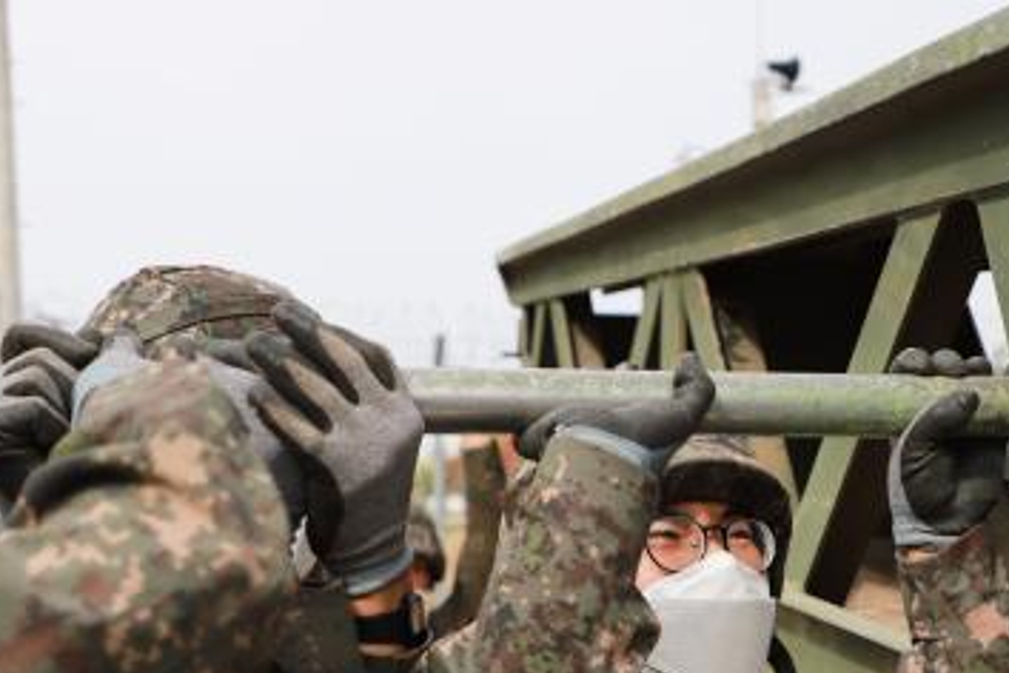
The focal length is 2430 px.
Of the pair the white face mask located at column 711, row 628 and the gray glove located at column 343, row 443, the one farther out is the white face mask.
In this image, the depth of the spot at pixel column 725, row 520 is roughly 9 ft.
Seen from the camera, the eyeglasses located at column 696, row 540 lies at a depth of 9 ft.
